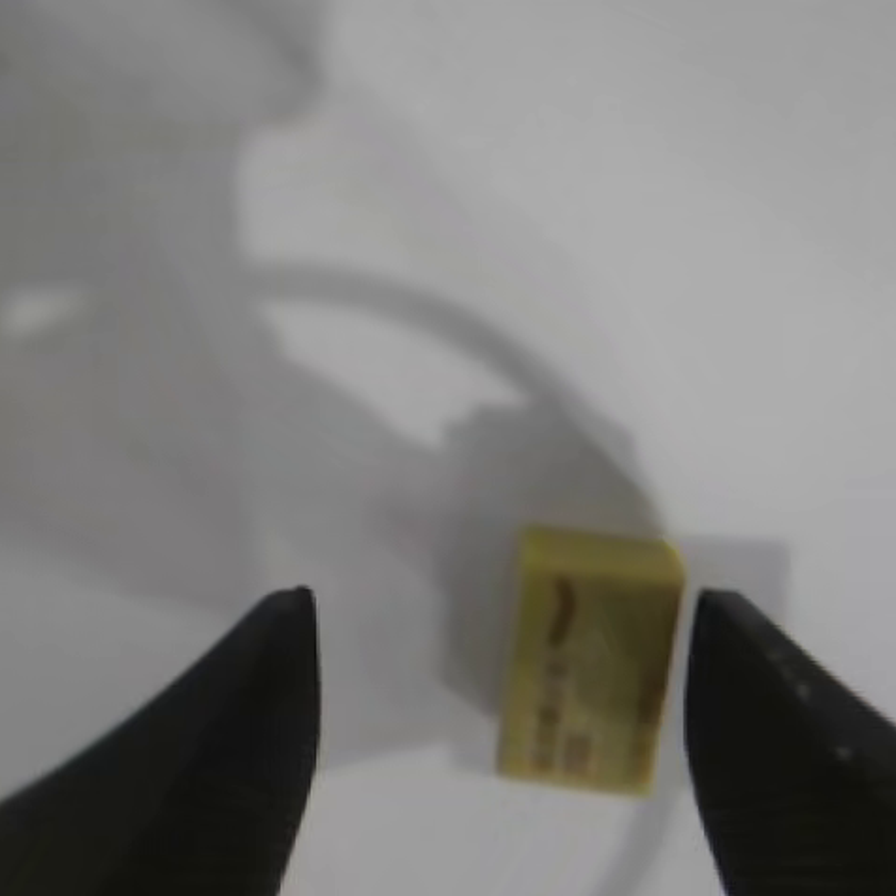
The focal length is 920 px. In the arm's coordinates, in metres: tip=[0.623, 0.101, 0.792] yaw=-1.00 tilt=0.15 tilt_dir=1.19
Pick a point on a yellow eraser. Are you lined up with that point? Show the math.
Yellow eraser: pixel (599, 603)
Spot straight below the gripper: (498, 653)
Offset right in the picture ≈ 0.013 m
Offset up in the picture ≈ 0.008 m
Picture right, in the arm's axes = (cos(yaw), sin(yaw)) = (cos(-1.00), sin(-1.00)) = (0.540, -0.841)
Picture up, in the arm's axes = (-sin(yaw), cos(yaw)) = (0.841, 0.540)
Move = offset right · picture right + offset up · picture up = 0.013 · (0.540, -0.841) + 0.008 · (0.841, 0.540) = (0.014, -0.007) m
New position = tip + move = (0.623, 0.101) + (0.014, -0.007) = (0.637, 0.094) m
Distance to move = √(0.014² + (-0.007)²) = 0.016 m
Lined up (within 0.02 m)? 0.016 < 0.02, so yes
